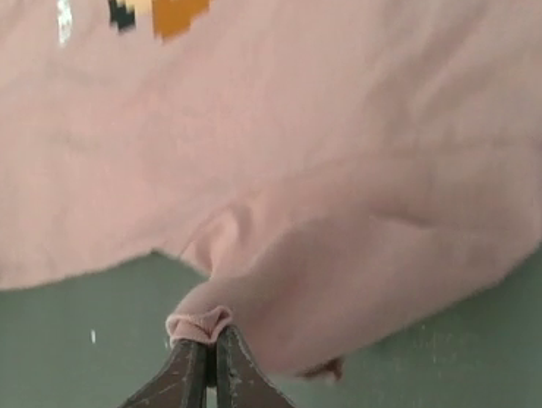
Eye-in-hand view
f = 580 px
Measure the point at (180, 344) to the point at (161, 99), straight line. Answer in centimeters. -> roughly 24.6 cm
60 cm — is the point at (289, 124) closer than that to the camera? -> yes
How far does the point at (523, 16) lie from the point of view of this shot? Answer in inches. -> That's 10.0 in.
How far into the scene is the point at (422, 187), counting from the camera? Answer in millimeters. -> Roughly 263 mm.
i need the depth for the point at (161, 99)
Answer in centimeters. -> Somewhere near 34.6 cm.
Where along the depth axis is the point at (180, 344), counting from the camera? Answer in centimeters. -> Roughly 12.3 cm from the viewpoint.
